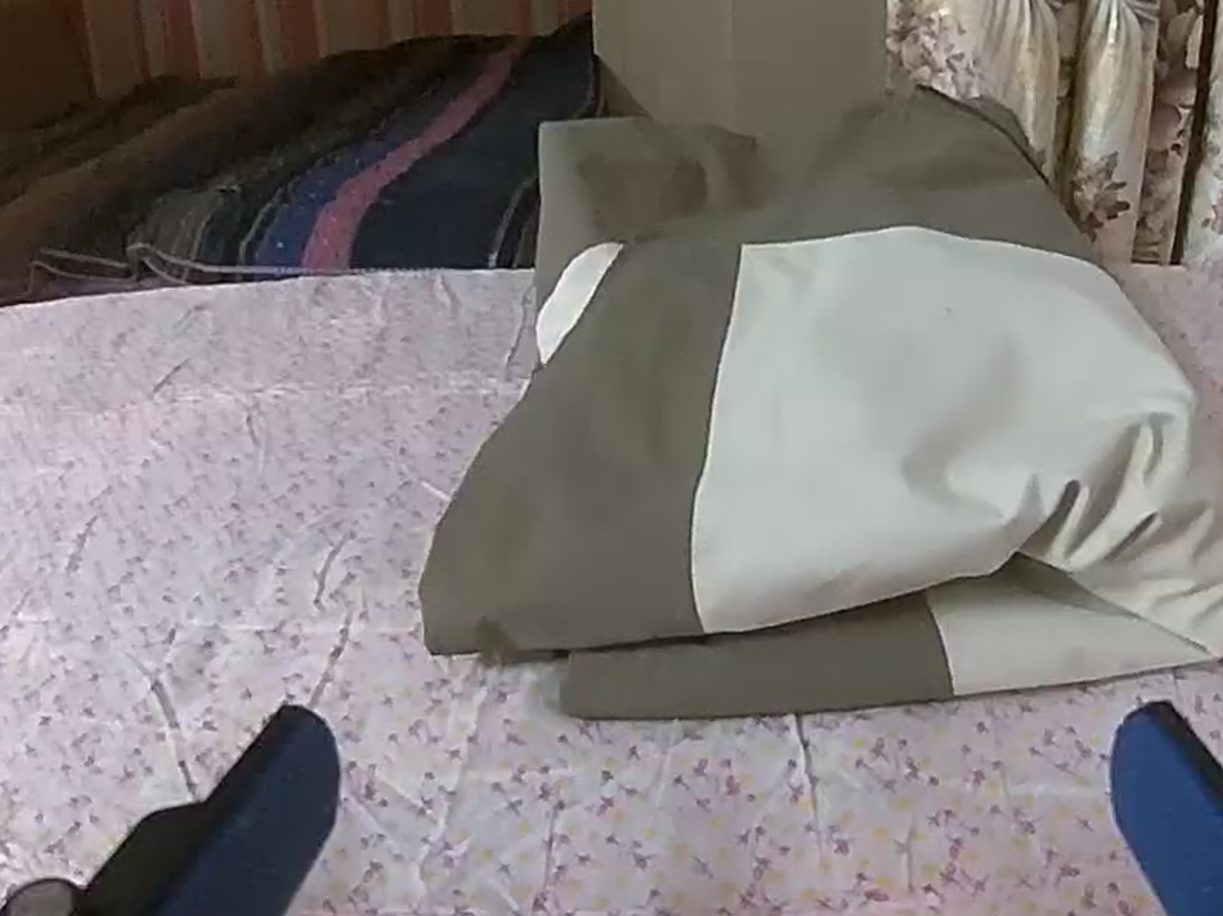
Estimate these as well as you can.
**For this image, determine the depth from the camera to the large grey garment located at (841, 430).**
Depth: 28.2 cm.

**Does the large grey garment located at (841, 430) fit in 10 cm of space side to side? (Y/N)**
N

